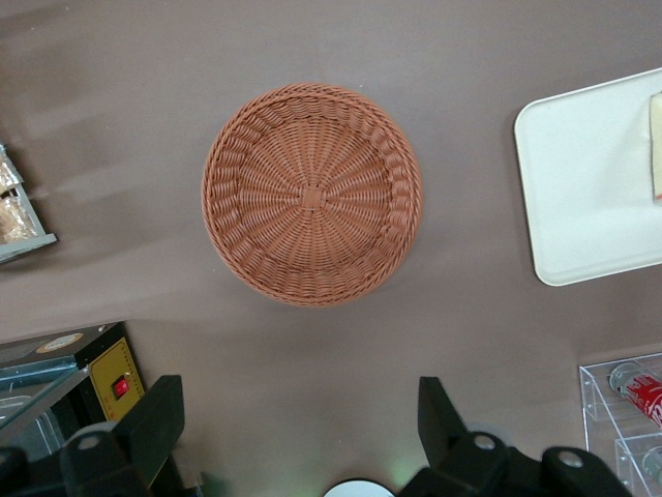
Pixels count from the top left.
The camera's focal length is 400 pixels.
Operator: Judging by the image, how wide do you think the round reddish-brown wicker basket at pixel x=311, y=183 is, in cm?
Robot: About 28.9 cm
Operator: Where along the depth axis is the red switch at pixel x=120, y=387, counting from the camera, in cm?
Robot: About 59.8 cm
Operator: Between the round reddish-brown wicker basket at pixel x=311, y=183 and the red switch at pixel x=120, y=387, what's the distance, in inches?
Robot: About 16.4 in
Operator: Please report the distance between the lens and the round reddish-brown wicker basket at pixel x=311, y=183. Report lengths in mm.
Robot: About 566 mm
